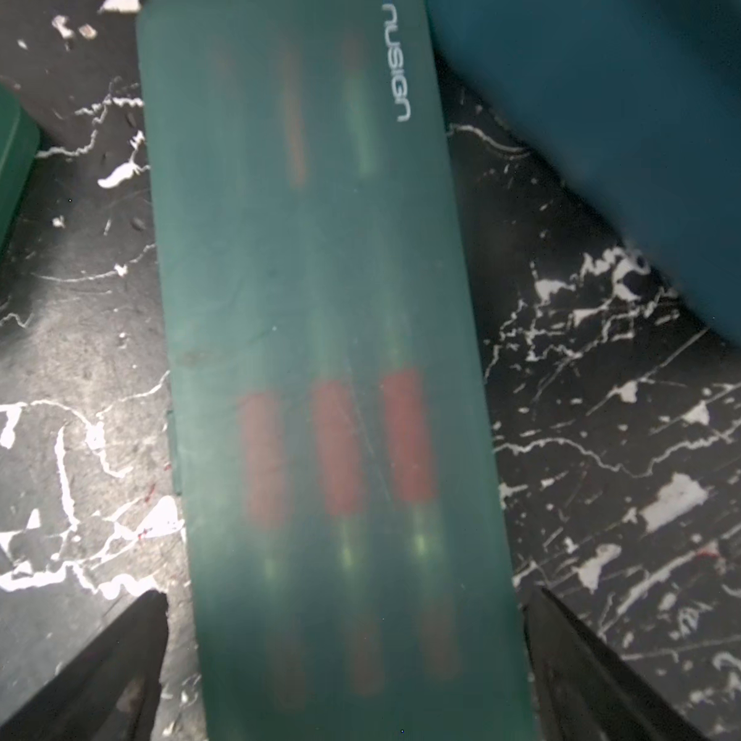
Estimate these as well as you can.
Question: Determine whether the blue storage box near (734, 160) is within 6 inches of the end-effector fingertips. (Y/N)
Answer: Y

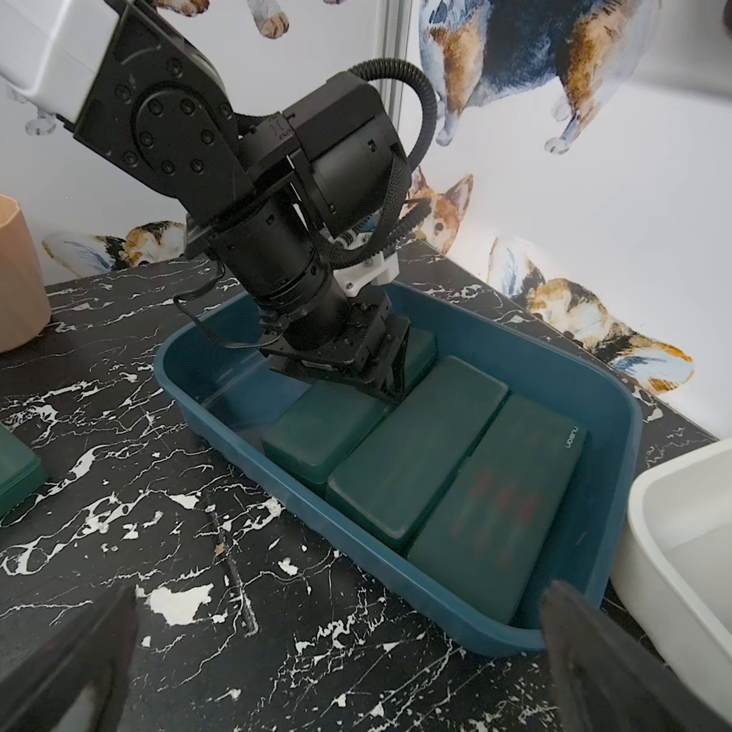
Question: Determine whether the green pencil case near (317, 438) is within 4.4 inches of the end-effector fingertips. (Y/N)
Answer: N

